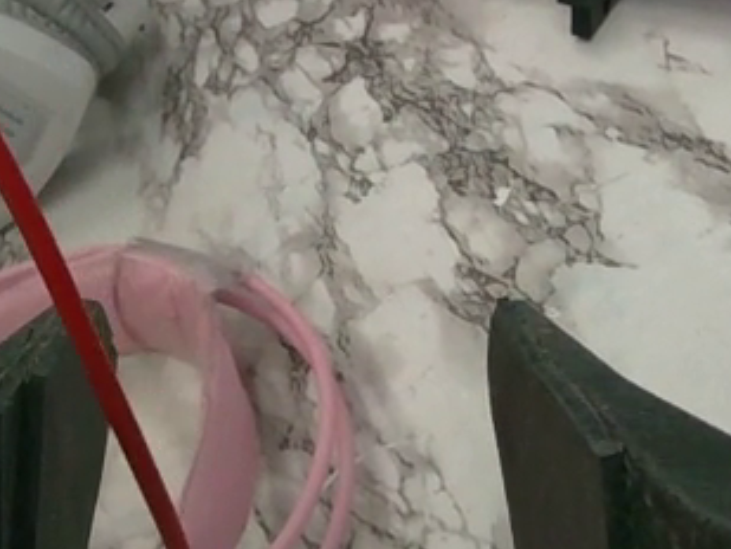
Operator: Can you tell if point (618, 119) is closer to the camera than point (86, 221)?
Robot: yes
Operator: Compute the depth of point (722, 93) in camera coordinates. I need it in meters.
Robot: 0.376 meters
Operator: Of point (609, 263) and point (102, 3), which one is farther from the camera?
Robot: point (102, 3)
